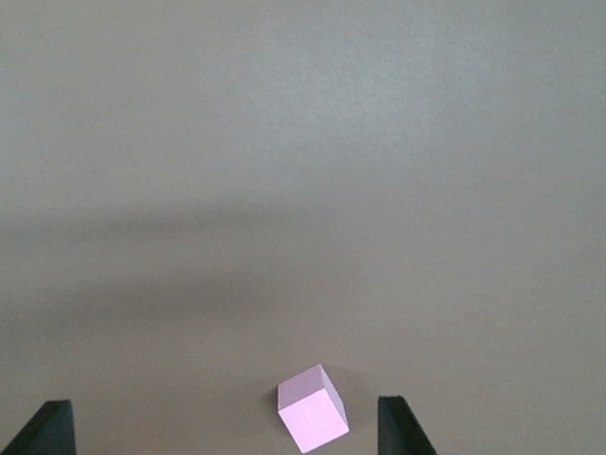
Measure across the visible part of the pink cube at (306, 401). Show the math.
Real size ≈ 8.1 cm
Endpoints: (294, 376), (327, 442)
Apparent size = √((327 − 294)² + (442 − 376)²) = 74 px
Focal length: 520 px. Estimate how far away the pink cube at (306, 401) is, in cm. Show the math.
Distance from the camera = focal length × real size ÷ apparent size = 520 × 8.1 ÷ 74 = 56.9 cm
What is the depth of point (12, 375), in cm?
64.3
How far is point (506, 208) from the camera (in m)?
0.596
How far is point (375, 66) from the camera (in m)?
0.578
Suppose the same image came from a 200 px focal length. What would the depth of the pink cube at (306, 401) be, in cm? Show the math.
Distance from the camera = focal length × real size ÷ apparent size = 200 × 8.1 ÷ 74 = 21.9 cm
